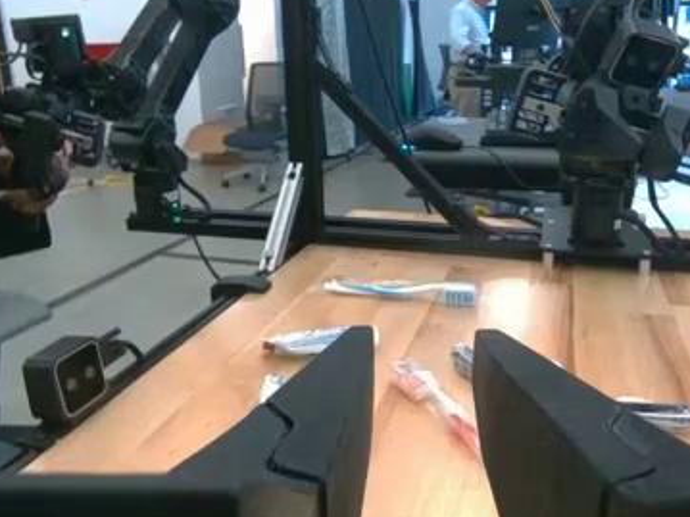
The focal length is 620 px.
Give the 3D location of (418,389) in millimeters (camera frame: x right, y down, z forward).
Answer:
(55, 97, 464)

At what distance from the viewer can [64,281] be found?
262.4cm

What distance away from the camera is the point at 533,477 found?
77mm

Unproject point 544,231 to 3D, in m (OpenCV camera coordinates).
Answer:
(0.247, -0.033, 0.757)

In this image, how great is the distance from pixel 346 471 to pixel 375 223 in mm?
763

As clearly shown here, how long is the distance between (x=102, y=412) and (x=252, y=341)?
143 millimetres

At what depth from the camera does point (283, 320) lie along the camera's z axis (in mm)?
597

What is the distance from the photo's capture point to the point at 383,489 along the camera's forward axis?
367 millimetres

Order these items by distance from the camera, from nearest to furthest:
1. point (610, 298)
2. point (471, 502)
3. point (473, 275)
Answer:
point (471, 502) < point (610, 298) < point (473, 275)

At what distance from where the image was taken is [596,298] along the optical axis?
2.039 feet

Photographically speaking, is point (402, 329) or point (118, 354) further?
point (402, 329)

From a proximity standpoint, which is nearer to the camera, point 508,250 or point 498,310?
point 498,310

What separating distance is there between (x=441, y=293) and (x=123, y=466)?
0.355 metres

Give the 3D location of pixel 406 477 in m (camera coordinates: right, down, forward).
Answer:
(0.038, 0.131, 0.375)

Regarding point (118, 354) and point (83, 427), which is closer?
point (83, 427)

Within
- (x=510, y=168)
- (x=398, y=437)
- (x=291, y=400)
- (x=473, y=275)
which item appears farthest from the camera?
(x=510, y=168)

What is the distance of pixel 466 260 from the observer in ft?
2.427

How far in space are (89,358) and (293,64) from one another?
45.1 centimetres

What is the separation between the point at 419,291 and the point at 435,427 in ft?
0.798

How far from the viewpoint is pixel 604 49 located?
0.533m

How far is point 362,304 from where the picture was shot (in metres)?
0.626

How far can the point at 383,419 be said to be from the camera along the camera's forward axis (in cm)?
43.4

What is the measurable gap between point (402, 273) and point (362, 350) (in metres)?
0.615
